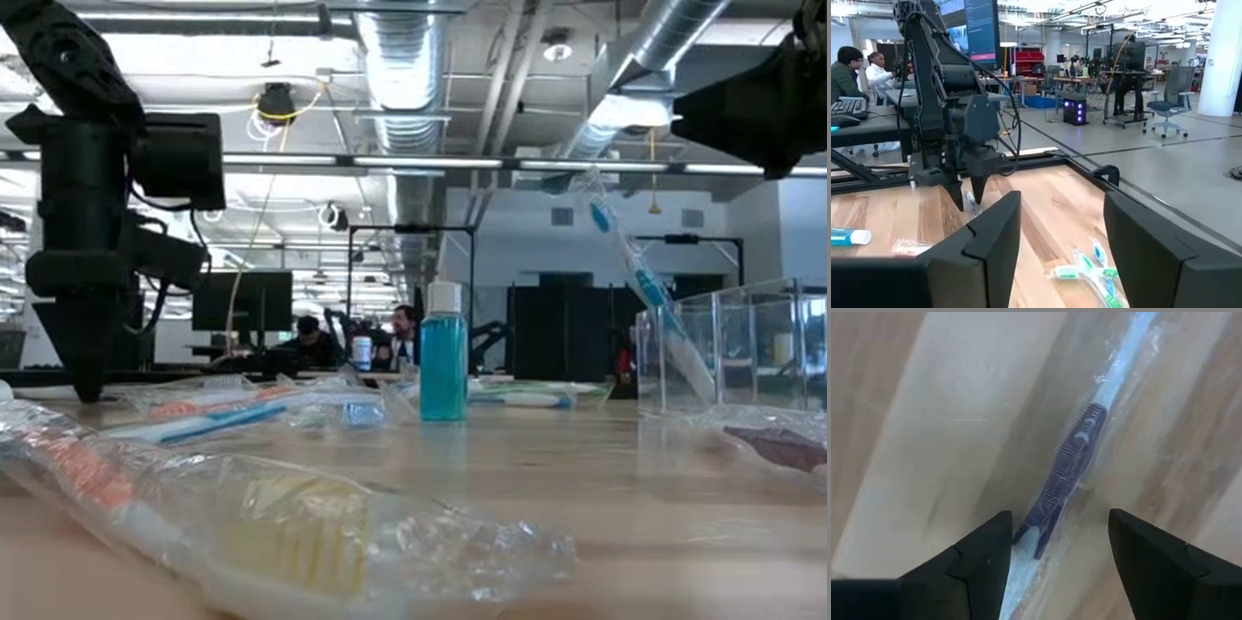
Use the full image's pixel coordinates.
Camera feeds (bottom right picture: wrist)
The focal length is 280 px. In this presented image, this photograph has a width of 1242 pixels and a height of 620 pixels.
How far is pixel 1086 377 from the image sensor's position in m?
0.102

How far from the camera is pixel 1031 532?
0.114m

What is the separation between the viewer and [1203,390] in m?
0.104

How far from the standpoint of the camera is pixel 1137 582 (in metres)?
0.082

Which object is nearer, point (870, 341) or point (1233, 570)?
point (1233, 570)

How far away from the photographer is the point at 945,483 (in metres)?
0.109

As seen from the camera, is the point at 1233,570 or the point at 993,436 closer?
the point at 1233,570

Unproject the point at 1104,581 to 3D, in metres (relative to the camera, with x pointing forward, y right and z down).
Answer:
(0.121, 0.030, 0.051)

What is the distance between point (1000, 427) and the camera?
4.14 inches

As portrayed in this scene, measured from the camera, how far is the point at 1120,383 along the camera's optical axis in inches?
4.03

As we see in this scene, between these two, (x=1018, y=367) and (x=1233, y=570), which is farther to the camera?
(x=1018, y=367)

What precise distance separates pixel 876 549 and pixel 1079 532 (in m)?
0.085

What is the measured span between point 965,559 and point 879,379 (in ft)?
0.248

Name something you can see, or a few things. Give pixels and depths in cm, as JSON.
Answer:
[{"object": "purple-handled toothbrush", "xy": [1066, 474], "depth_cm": 11.0}]

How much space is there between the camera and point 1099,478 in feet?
0.362

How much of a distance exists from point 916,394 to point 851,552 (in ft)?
0.236

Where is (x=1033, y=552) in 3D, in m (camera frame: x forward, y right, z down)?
(0.116, -0.001, 0.036)

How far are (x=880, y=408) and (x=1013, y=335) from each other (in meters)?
0.056
